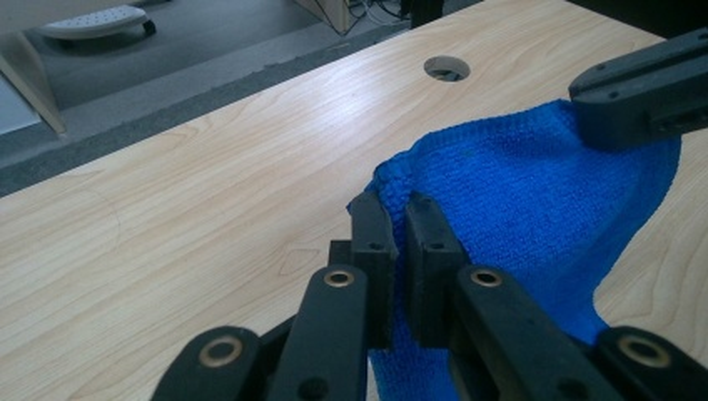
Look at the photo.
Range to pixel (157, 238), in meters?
0.255
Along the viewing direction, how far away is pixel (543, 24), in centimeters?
45.0
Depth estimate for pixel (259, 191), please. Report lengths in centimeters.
28.1
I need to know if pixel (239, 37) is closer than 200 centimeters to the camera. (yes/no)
yes
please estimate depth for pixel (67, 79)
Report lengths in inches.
53.9
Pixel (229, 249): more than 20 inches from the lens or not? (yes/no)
no
